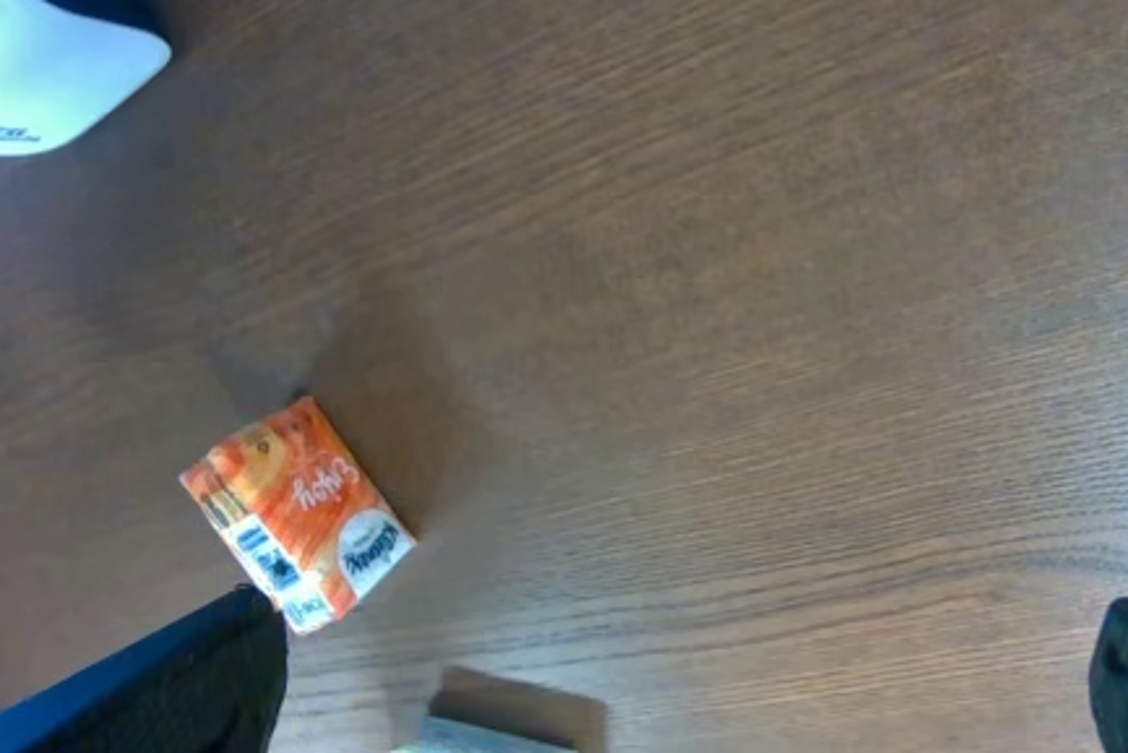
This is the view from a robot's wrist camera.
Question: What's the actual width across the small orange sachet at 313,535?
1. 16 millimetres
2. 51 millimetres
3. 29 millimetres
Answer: 2. 51 millimetres

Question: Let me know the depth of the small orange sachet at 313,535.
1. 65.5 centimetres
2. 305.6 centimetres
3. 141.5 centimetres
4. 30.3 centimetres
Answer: 4. 30.3 centimetres

